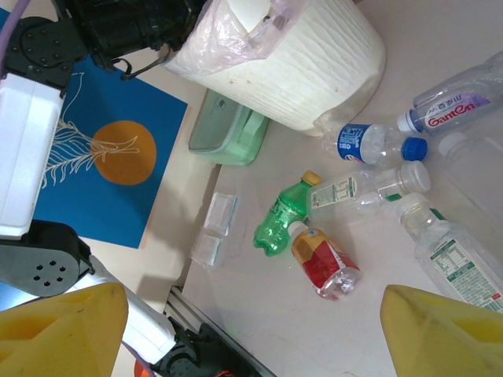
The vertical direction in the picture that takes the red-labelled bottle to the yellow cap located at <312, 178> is up.
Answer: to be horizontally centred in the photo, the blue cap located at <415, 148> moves left.
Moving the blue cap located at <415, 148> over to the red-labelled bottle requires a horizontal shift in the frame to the left.
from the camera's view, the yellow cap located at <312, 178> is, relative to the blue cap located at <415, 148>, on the left.
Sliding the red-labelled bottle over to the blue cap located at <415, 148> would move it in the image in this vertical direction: up.
